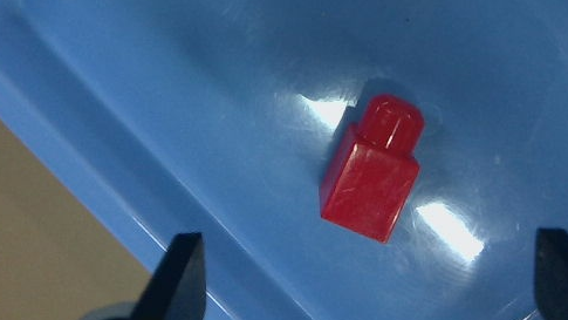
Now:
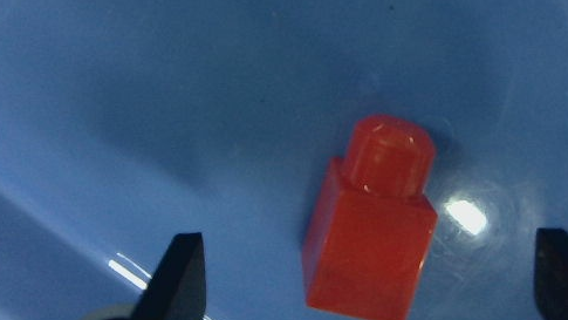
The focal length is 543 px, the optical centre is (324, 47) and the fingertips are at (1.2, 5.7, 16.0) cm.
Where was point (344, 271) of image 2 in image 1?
[350, 196]
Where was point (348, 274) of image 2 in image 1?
[352, 199]
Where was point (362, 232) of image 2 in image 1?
[365, 171]
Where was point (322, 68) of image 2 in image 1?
[352, 56]
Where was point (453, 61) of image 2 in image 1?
[448, 66]
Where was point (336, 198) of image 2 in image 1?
[350, 146]
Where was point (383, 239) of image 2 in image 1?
[380, 178]
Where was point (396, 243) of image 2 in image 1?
[388, 182]
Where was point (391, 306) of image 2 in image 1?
[379, 227]
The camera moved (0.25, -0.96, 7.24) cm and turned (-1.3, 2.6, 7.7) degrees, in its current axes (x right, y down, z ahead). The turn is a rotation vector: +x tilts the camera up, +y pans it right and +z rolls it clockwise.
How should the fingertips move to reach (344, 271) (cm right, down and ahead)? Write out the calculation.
In image 1: (350, 196)
Lens distortion: small
Corrected for the turn = (350, 196) rotated by (1.3, -2.6, -7.7) degrees = (344, 179)
Parallax in y = 179 − 271 = -92 px
Pixels from centre = 179 − 47 = 132 px
Depth = (focal length × move down − pixels from centre × move ahead) ÷ parallax = (543 × (-0.96) − 132 × 7.24) ÷ (-92) = (-521.28 − 955.68) ÷ (-92) = -1476.96 ÷ (-92) = 16.1 cm
Right of the camera = (x − centre x) × depth ÷ focal length = (344 − 324) × 16.1 ÷ 543 = 0.6 cm
Down from the camera = (y − centre y) × depth ÷ focal length = (271 − 47) × 16.1 ÷ 543 = 6.6 cm
Offset = (right, down, depth) − fingertips = (0.6, 6.6, 16.1) − (1.2, 5.7, 16.0) = (-0.6, 0.9, 0.1) cm
Between the fingers? yes
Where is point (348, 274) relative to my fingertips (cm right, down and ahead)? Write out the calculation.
In image 1: (352, 199)
Lens distortion: small
Corrected for the turn = (352, 199) rotated by (1.3, -2.6, -7.7) degrees = (346, 182)
Parallax in y = 182 − 274 = -92 px
Pixels from centre = 182 − 47 = 135 px
Depth = (focal length × move down − pixels from centre × move ahead) ÷ parallax = (543 × (-0.96) − 135 × 7.24) ÷ (-92) = (-521.28 − 977.4) ÷ (-92) = -1498.68 ÷ (-92) = 16.3 cm
Right of the camera = (x − centre x) × depth ÷ focal length = (348 − 324) × 16.3 ÷ 543 = 0.7 cm
Down from the camera = (y − centre y) × depth ÷ focal length = (274 − 47) × 16.3 ÷ 543 = 6.8 cm
Offset = (right, down, depth) − fingertips = (0.7, 6.8, 16.3) − (1.2, 5.7, 16.0) = (-0.5, 1.1, 0.3) cm
Between the fingers? maybe
